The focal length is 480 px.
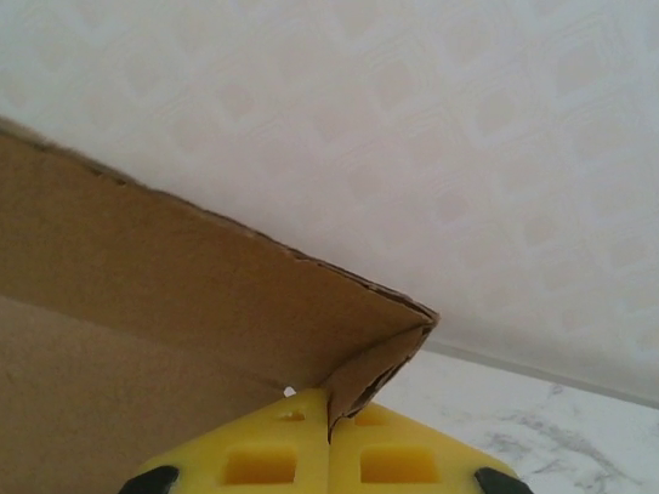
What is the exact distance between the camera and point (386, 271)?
37.9 centimetres

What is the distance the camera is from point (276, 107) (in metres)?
0.31

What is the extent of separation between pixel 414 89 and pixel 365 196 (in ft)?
0.27

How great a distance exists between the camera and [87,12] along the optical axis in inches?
11.26

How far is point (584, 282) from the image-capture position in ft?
1.17

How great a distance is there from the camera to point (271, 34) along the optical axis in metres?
0.28

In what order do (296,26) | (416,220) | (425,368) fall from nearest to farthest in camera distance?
(296,26) → (416,220) → (425,368)

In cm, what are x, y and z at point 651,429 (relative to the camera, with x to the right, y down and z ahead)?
(25.1, 14.2, 37.5)

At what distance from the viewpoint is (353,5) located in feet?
0.86

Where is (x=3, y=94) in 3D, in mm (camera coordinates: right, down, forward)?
(-232, -109, 332)

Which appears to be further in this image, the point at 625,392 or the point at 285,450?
the point at 625,392

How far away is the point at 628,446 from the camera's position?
35.7 cm

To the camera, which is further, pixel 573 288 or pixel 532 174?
pixel 573 288

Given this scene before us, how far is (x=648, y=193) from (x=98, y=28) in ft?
1.19

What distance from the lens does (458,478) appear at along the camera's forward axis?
2.44 inches

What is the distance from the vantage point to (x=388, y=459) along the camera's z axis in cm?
7.1

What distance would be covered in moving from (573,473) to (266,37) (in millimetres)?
350

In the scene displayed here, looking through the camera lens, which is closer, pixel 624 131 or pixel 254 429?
pixel 254 429

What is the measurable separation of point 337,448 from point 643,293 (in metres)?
0.37

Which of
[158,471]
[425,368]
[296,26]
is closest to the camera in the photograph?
[158,471]

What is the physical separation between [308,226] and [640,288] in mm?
249

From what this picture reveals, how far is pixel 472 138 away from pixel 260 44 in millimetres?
143

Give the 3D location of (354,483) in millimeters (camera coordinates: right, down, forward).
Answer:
(3, 30, 62)
